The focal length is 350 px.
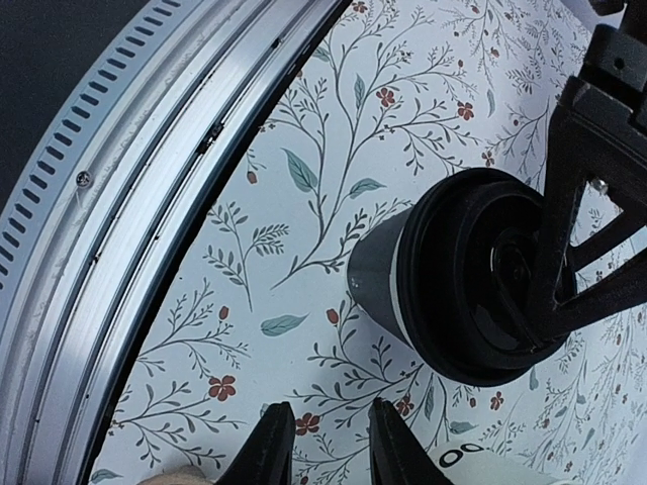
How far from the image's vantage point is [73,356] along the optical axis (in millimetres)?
174

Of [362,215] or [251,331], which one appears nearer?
[251,331]

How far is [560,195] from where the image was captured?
0.084m

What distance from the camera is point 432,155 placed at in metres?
0.254

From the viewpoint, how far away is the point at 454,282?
0.336 ft

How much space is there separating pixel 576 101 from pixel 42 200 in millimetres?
275

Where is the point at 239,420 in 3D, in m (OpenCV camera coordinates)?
(-0.056, 0.118, 0.200)

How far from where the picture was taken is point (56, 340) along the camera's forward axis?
6.75 inches

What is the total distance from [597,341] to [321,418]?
1.084 ft

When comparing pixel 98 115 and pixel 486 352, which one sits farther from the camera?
pixel 98 115

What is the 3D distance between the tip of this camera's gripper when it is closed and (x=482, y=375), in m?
0.061

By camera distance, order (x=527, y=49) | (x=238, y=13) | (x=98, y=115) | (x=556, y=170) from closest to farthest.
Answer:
(x=556, y=170) → (x=98, y=115) → (x=238, y=13) → (x=527, y=49)

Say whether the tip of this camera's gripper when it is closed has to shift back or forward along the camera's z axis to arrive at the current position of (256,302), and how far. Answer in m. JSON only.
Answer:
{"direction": "forward", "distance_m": 0.117}

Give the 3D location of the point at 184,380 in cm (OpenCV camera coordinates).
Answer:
(-8.9, 8.9, 19.4)

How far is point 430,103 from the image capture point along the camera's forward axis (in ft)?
0.847

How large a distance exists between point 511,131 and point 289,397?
0.965 feet

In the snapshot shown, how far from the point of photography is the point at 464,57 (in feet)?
0.904

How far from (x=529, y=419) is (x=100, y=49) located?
19.28 inches

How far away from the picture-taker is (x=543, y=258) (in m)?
0.098

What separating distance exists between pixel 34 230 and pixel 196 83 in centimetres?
15.0

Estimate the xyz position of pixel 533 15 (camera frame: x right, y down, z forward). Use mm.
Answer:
(269, -290, 323)

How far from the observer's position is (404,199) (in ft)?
0.800

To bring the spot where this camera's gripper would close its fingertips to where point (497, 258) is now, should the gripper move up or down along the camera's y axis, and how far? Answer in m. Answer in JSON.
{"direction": "up", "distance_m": 0.046}

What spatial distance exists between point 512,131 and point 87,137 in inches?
13.80

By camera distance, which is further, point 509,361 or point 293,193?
point 293,193

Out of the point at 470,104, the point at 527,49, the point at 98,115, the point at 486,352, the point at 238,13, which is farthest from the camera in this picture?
the point at 527,49

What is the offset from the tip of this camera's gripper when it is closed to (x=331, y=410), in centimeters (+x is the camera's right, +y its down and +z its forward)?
(0.3, 6.5, 12.3)
